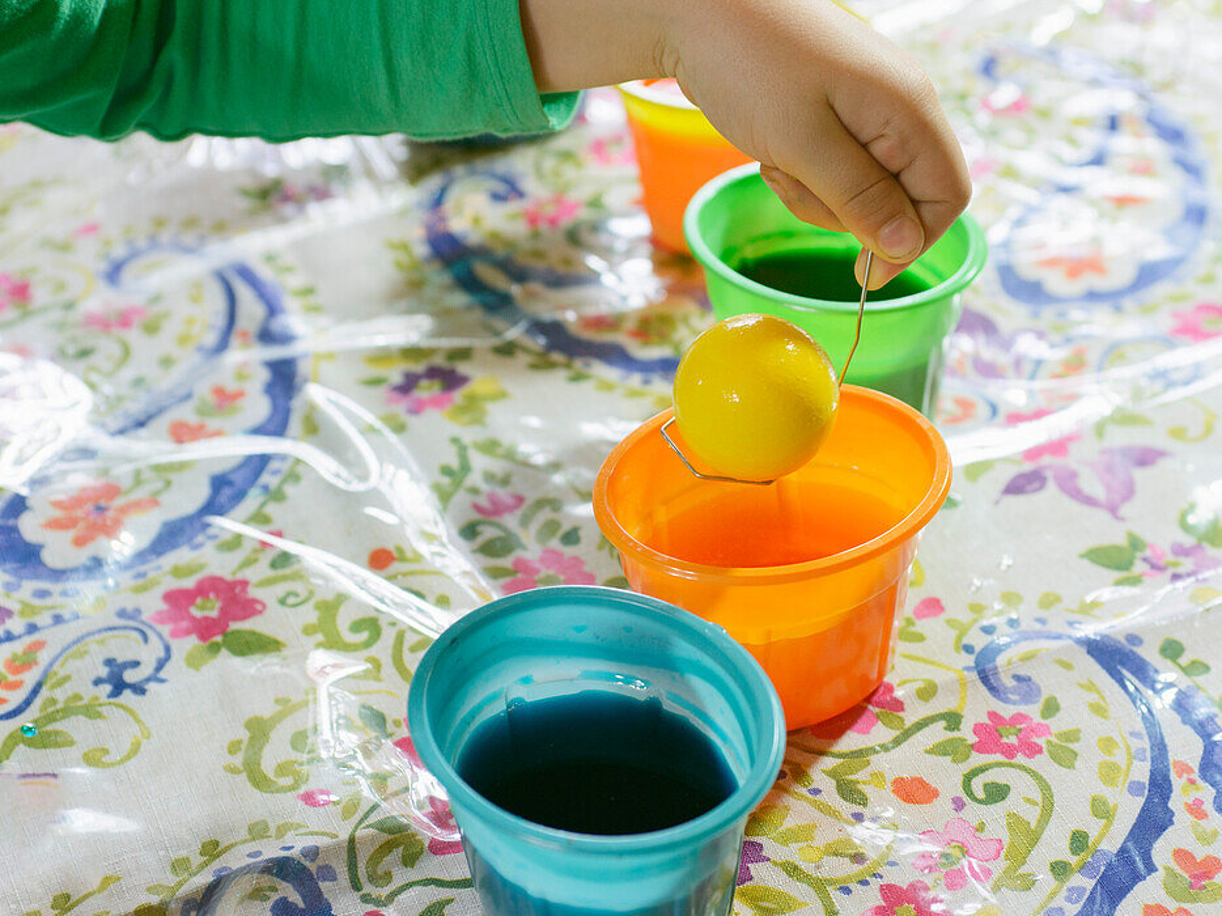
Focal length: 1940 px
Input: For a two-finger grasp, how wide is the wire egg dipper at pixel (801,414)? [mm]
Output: 39 millimeters.
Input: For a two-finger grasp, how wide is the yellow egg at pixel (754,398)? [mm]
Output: 41 millimeters.
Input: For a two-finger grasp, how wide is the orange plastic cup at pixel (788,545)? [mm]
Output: 77 millimeters.
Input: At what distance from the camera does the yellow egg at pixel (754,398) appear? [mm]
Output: 457 millimeters.
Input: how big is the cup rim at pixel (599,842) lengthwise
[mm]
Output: 76 millimeters.
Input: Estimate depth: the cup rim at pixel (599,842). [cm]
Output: 37.7 centimeters.
